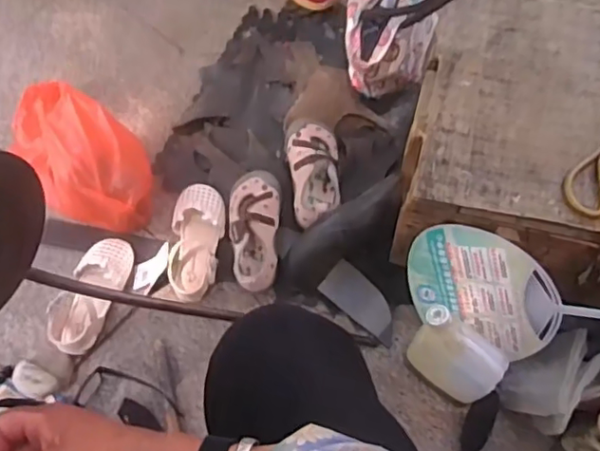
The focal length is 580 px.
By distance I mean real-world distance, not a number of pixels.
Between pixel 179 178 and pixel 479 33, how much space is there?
0.494 meters

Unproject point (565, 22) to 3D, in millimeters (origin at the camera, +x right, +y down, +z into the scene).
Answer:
(356, -271, 790)

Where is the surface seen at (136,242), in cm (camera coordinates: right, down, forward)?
(-25.8, 2.8, 92.0)

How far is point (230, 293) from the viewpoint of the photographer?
0.891 meters

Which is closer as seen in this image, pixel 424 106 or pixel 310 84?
pixel 424 106

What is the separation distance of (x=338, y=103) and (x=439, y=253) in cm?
33.0

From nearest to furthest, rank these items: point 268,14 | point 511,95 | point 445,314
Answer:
point 445,314 < point 511,95 < point 268,14

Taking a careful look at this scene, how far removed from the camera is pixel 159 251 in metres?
0.897

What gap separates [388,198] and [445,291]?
151 mm

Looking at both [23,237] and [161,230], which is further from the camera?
[161,230]

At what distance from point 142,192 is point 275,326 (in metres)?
0.481

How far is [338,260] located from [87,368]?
0.401 m

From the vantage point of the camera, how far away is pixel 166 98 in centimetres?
103.9

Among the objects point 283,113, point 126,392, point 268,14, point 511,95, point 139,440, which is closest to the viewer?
point 139,440

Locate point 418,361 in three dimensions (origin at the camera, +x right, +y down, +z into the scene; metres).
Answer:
(0.156, 0.179, 0.750)

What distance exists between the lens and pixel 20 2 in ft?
3.726

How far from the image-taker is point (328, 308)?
873 millimetres

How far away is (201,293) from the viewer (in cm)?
86.0

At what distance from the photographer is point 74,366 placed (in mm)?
843

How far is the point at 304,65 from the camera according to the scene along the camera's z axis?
999 mm

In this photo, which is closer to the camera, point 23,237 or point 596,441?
point 23,237

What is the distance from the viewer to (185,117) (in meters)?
0.985

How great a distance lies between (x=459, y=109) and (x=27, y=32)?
2.689 feet
